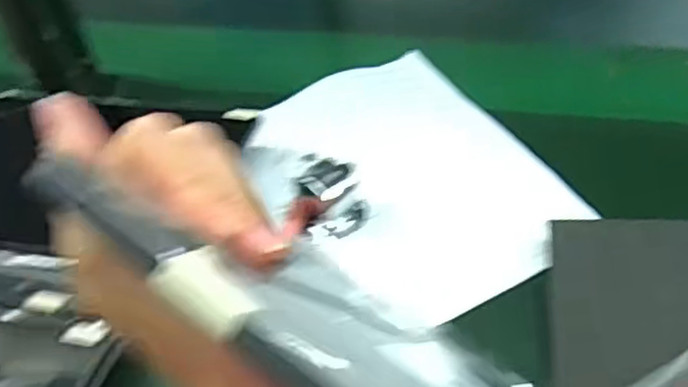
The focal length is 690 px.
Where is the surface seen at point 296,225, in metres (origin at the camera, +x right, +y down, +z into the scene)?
(-0.035, 0.025, 0.543)

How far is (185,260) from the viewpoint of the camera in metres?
0.17

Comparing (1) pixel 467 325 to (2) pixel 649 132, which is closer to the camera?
(1) pixel 467 325

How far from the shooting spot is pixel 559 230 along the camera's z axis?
470 mm

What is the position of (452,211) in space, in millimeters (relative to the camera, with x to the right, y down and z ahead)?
(86, 14, 541)

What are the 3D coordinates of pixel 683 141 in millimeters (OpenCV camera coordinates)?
(320, -49, 614)

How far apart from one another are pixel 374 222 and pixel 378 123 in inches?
4.45

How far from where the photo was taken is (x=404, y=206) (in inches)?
21.76

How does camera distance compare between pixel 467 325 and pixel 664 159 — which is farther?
pixel 664 159

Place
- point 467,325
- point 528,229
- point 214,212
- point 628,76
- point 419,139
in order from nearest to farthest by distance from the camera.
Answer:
point 214,212 < point 467,325 < point 528,229 < point 419,139 < point 628,76

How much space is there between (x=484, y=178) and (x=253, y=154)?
191 mm

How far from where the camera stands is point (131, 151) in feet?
0.74

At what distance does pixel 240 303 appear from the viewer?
0.16 m

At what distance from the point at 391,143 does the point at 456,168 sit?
0.06 meters

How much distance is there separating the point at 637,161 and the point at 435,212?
23.4cm

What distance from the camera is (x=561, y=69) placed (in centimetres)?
74.7

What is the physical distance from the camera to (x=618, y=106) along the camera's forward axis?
2.333 ft

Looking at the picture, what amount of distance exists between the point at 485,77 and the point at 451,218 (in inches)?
11.56

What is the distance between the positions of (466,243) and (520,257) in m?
0.04

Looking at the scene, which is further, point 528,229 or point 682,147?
point 682,147

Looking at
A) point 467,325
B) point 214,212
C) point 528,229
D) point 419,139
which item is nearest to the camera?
point 214,212

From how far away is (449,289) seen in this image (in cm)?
49.3

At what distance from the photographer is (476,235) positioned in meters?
0.52
